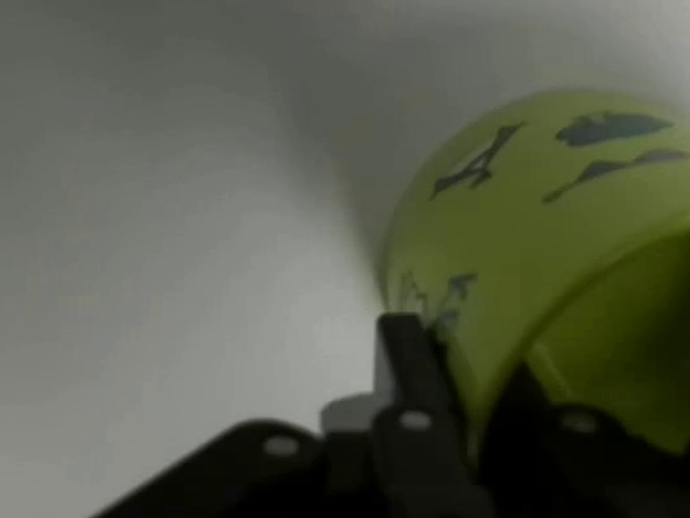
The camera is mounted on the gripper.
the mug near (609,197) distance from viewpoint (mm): 149
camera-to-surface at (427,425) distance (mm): 129
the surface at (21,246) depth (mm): 224
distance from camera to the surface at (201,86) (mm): 214
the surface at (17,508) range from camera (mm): 246
